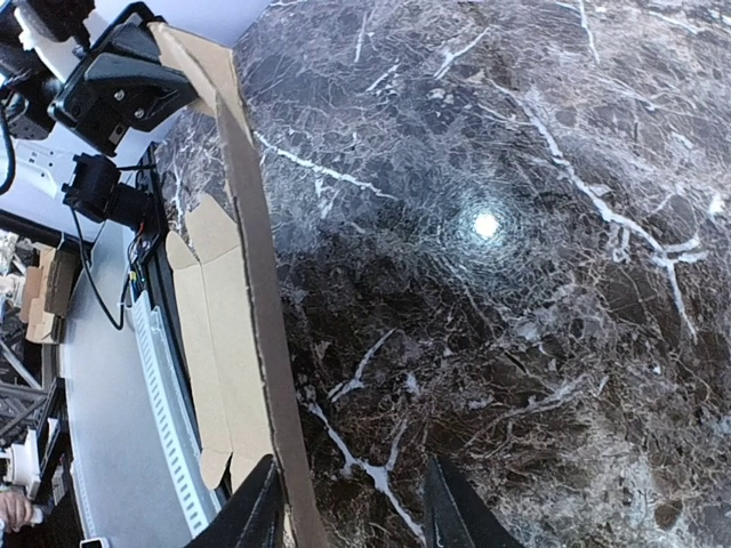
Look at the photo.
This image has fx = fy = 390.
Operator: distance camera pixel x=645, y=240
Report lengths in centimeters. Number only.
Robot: 17.7
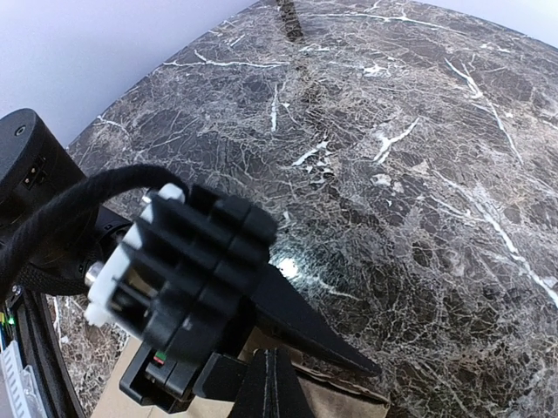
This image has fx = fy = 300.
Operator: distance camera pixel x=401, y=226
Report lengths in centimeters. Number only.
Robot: 20.2
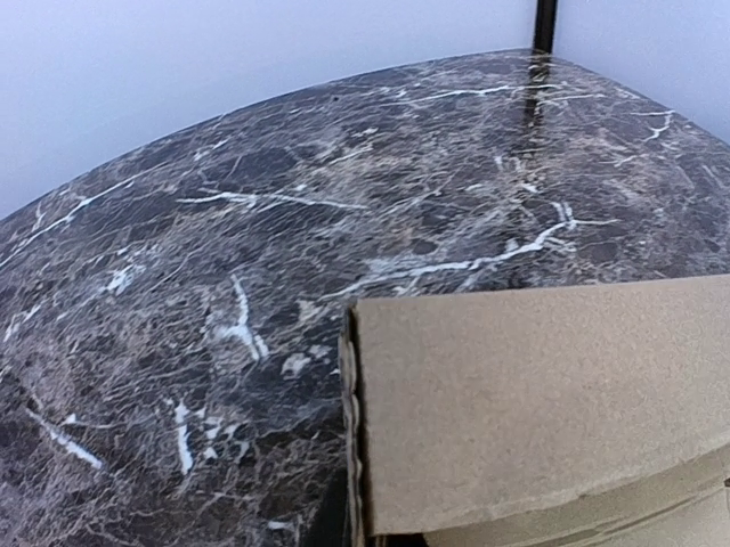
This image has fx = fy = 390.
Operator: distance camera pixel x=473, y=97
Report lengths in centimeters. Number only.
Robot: 41.6
